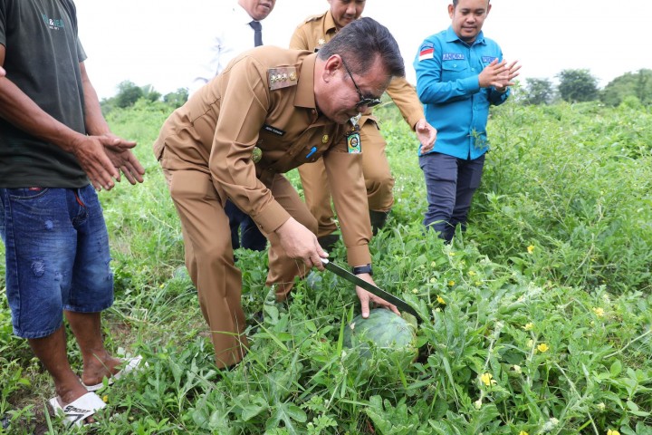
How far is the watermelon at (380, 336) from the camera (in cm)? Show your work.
Opposite edges: (343, 336), (415, 336)
Physical size: about 32.7 cm
Size in pixels = 415 - 343 = 72 px
Focal length: about 510 px
Depth = focal length * physical size / size in pixels = 510 * 32.7 / 72 = 231.6 cm
